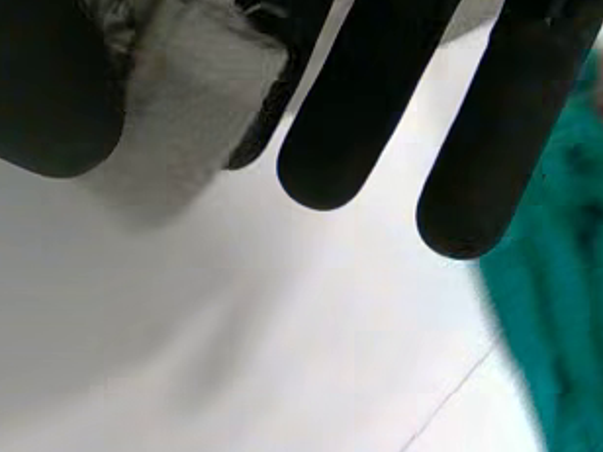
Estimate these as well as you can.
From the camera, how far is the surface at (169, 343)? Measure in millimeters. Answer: 275
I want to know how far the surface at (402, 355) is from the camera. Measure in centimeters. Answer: 34.3
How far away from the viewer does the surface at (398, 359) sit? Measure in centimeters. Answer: 34.2
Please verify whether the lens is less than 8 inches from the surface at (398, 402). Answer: no
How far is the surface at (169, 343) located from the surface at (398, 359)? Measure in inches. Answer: 4.4
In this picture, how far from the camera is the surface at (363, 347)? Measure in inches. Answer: 13.0
